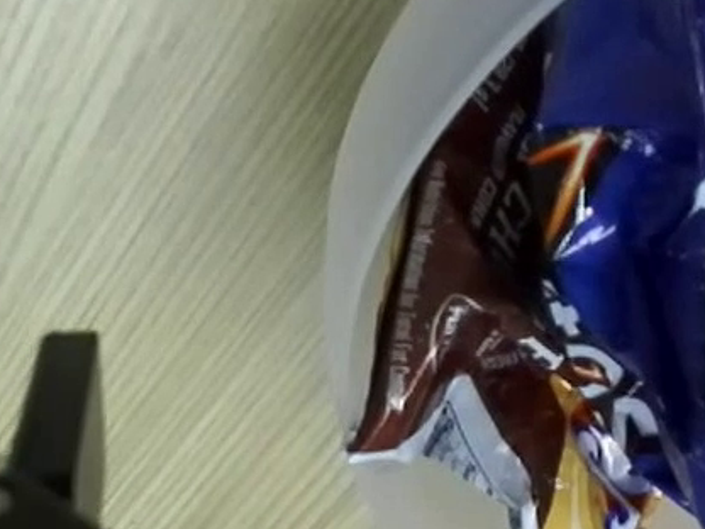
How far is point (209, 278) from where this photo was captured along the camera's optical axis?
0.32m

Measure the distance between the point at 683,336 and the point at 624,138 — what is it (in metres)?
0.04

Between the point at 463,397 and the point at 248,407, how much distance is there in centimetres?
11.2

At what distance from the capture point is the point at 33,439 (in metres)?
0.13

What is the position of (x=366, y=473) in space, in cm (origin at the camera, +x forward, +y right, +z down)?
(24.2, 0.2, 4.0)

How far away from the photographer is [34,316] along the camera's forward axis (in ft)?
1.03

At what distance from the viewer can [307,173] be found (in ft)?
1.01

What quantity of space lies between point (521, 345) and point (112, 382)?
13.0 centimetres

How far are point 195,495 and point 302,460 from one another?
0.03 m

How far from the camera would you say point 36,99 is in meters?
0.28

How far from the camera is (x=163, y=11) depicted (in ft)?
0.88

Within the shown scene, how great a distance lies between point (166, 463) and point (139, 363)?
4.2 cm

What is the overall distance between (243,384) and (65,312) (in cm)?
5.9

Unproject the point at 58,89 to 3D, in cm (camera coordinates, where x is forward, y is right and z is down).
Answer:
(27.4, -6.7, -4.0)

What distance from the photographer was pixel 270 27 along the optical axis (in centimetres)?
27.9

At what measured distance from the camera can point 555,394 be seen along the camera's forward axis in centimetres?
26.7

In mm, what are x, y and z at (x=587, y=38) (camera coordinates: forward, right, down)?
(213, 39, -38)

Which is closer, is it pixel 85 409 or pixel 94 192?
pixel 85 409

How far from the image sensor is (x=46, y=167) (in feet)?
0.94
